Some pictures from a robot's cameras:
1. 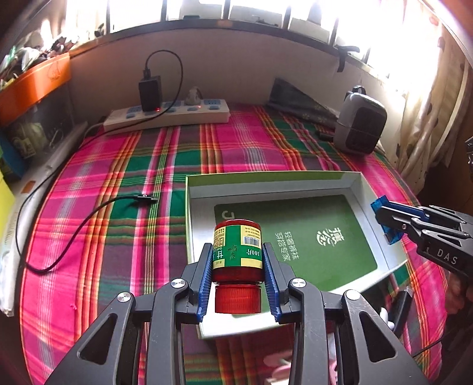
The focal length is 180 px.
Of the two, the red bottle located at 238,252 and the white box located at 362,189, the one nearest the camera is the red bottle.
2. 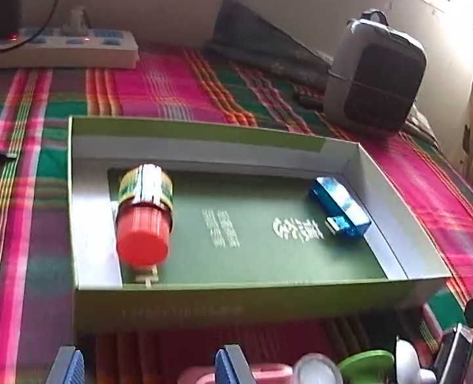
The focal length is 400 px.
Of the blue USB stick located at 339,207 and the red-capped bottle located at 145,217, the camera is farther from the blue USB stick.
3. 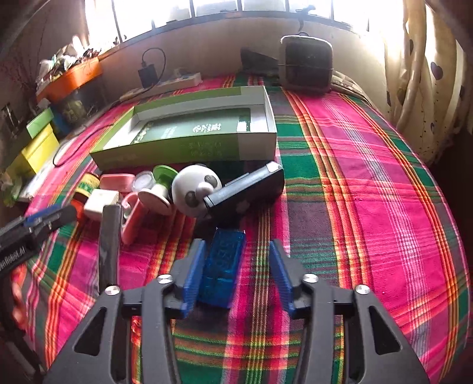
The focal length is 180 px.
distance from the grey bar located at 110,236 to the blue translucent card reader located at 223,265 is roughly 3.7 inches
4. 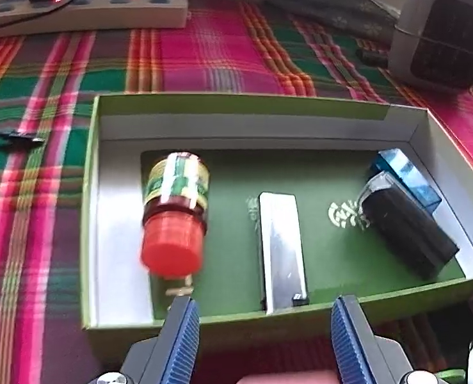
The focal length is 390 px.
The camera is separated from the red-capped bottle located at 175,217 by 6.7 inches.
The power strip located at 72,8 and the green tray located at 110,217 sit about 10.2 inches from each other.
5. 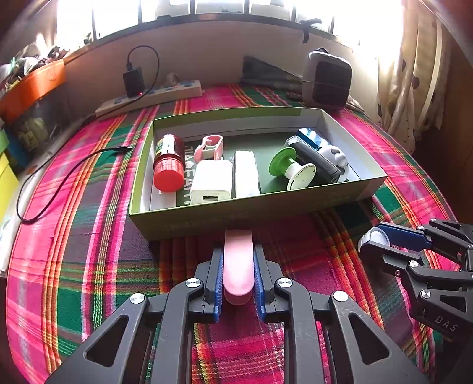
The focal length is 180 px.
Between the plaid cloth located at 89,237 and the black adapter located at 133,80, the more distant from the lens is the black adapter.
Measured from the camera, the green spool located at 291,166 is 6.0 inches away.
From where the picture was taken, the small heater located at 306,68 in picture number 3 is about 11.0 inches away.
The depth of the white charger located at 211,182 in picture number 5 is 5.6 inches.
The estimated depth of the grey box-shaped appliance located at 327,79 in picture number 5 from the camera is 10.9 inches.
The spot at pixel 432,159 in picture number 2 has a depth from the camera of 20.2 inches.
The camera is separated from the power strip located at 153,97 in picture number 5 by 12.4 inches.
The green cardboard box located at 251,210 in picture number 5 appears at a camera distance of 5.0 inches.
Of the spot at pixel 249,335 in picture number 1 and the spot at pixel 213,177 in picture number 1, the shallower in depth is the spot at pixel 249,335 in picture number 1.
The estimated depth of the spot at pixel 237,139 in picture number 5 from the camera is 8.7 inches.
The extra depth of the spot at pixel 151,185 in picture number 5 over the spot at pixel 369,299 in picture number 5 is 2.4 inches.
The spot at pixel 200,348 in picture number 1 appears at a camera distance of 4.3 inches.
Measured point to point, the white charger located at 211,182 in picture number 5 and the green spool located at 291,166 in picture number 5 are 2.8 inches apart.
